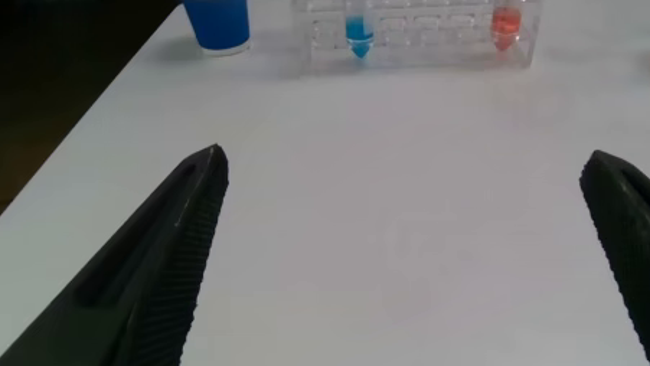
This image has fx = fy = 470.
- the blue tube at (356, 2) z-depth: 44.5 centimeters
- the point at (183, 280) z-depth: 9.0 centimeters
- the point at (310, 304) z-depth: 26.7 centimeters
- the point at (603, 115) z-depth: 38.1 centimeters
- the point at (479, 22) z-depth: 44.4 centimeters
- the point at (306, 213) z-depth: 32.4 centimeters
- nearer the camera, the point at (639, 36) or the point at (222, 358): the point at (222, 358)
